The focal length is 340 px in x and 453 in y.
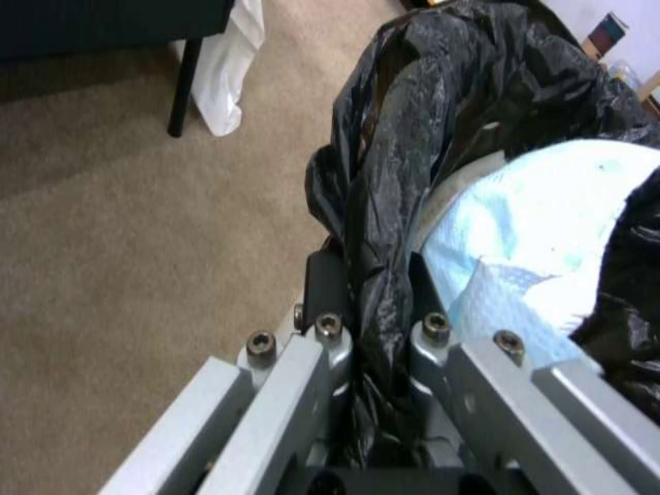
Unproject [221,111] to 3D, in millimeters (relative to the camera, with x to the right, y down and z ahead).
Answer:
(-225, -211, 689)

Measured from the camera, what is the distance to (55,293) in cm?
44.7

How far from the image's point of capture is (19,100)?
0.522 meters

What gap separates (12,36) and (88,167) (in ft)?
0.647

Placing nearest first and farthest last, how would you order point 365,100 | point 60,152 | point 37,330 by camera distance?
point 365,100
point 37,330
point 60,152

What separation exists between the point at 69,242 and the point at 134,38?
239 mm

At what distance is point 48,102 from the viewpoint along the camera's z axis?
1.786 feet

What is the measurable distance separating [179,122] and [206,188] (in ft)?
0.347

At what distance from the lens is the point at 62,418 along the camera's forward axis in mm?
401

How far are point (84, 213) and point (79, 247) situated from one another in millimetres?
46

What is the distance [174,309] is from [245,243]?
6.48 inches

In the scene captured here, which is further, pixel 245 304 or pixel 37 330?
pixel 245 304

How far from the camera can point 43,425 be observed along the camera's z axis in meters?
0.389

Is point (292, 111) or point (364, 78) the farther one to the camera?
point (292, 111)

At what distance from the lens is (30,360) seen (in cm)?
40.6

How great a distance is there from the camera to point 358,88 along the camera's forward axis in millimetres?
109

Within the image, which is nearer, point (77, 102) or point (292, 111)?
point (77, 102)

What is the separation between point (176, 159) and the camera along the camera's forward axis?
63.3 cm

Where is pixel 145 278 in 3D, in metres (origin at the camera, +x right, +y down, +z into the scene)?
(-0.287, 0.037, 0.516)

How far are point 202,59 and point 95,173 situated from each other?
0.242 metres

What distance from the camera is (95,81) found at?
60.7 cm

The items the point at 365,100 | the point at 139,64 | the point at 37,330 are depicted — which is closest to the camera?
the point at 365,100

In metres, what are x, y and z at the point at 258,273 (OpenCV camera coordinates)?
(-0.136, 0.037, 0.631)
